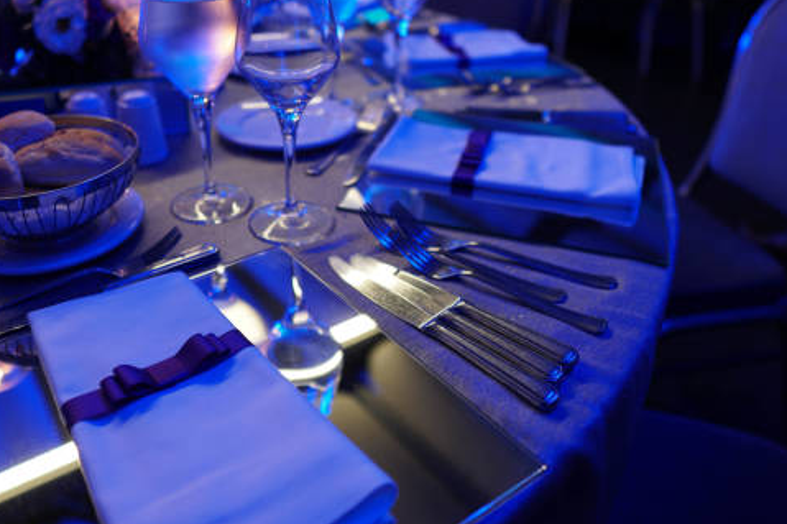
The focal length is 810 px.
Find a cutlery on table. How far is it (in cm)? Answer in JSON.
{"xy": [156, 270], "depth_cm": 53.6}
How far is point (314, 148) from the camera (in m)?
0.735
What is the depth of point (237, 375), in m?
0.418
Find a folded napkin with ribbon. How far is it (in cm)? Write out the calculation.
Location: (513, 170)
Endpoints: (375, 150), (641, 186)
Span in the image = √((641 - 375)² + (186 - 150)²) = 268 px
Real span ≈ 22.0 cm
Distance = focal length · real span / span in the image = 810 · 22.0 / 268 = 66.5 cm
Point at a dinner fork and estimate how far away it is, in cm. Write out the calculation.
Location: (482, 273)
Endpoints: (360, 214), (603, 332)
Span in the image = √((603 - 360)² + (332 - 214)²) = 270 px
Real span ≈ 18.6 cm
Distance = focal length · real span / span in the image = 810 · 18.6 / 270 = 55.8 cm
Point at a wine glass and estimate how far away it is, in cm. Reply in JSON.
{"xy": [193, 53], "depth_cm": 59.1}
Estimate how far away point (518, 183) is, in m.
0.640
